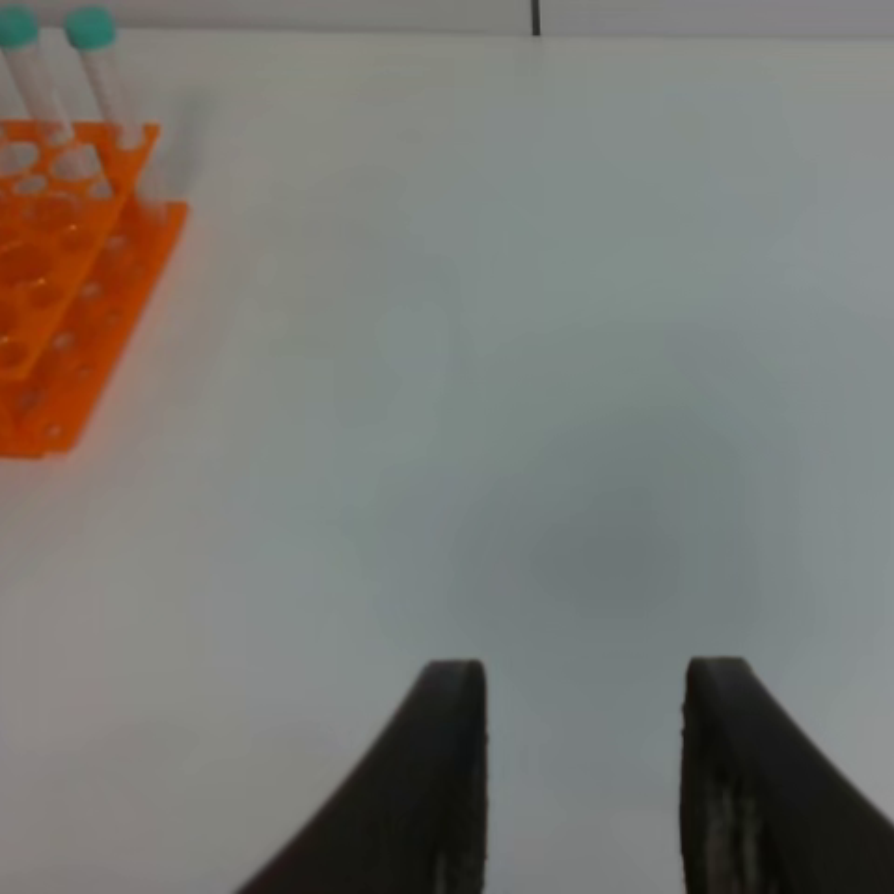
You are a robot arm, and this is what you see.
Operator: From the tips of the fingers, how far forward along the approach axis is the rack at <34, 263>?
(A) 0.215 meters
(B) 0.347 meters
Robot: B
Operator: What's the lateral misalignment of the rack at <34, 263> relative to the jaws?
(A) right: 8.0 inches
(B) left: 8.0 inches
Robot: B
